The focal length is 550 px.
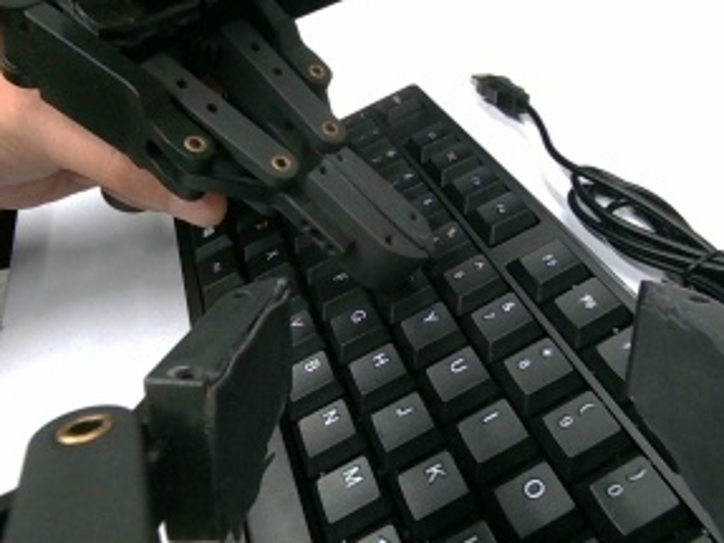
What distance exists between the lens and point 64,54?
14.4 centimetres

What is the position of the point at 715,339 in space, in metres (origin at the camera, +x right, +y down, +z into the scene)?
(0.047, 0.009, 0.069)

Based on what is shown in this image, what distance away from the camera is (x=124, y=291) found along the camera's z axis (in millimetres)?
249

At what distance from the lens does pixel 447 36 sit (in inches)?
12.83

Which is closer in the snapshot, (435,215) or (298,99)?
(298,99)

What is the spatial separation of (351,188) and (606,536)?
0.11 metres

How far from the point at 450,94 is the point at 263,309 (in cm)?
23.4

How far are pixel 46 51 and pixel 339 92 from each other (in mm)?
189

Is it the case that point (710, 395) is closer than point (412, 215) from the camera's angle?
Yes

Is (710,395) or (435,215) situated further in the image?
(435,215)

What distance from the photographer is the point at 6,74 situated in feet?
0.53

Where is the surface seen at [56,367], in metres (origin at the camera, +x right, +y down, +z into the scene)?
(-0.122, 0.039, 0.230)

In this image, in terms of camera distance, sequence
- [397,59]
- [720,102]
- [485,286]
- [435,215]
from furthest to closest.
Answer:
[397,59], [720,102], [435,215], [485,286]

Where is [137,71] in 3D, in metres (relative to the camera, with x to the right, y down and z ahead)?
(-0.058, -0.052, 0.147)

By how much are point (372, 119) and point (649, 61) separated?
13.6 cm

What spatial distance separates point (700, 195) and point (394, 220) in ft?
0.38

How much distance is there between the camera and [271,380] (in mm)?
73

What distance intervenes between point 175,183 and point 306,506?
95 millimetres

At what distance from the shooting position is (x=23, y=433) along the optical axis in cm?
21.1

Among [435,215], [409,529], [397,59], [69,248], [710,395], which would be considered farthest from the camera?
[397,59]

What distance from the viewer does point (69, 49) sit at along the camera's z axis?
0.467ft

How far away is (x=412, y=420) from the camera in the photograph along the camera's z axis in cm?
14.3

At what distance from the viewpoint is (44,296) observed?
265mm
